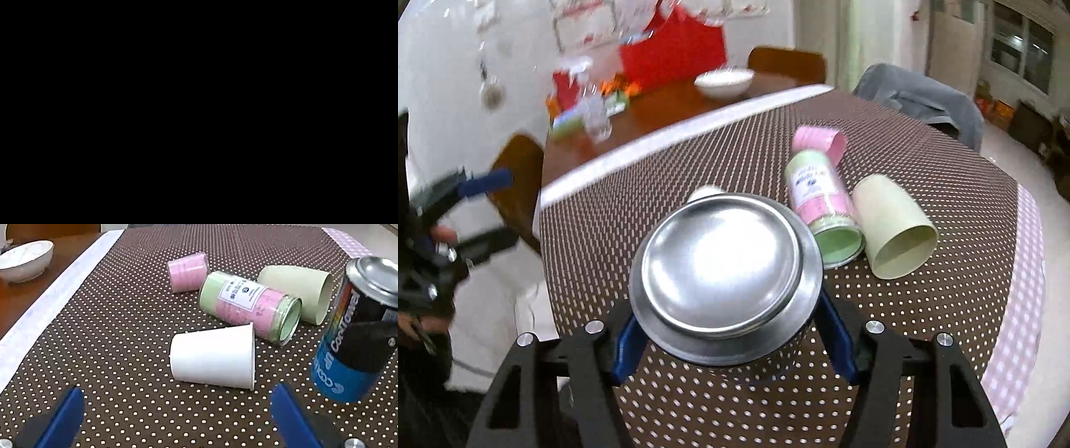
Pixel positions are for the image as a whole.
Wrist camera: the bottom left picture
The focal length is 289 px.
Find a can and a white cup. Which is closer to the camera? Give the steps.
Can: at (345, 368), depth: about 19.2 cm
White cup: at (214, 356), depth: about 28.3 cm
Compare the depths: 19.2 < 28.3
Answer: can
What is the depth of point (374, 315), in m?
0.156
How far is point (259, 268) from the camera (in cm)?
55.9
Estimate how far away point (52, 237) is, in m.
1.008
